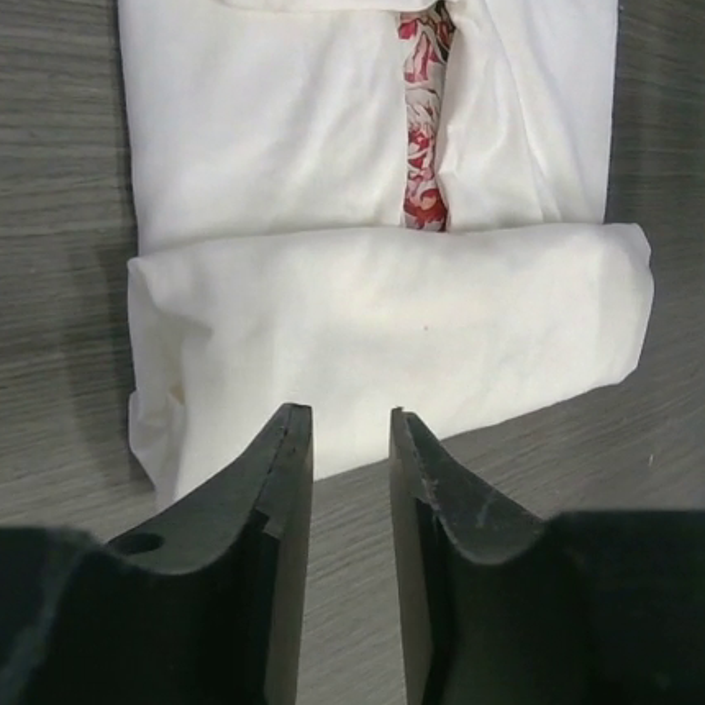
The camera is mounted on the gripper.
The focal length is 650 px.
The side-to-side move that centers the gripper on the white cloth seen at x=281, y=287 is 2.1 centimeters to the left.
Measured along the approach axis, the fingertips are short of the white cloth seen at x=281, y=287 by 5.5 centimeters.
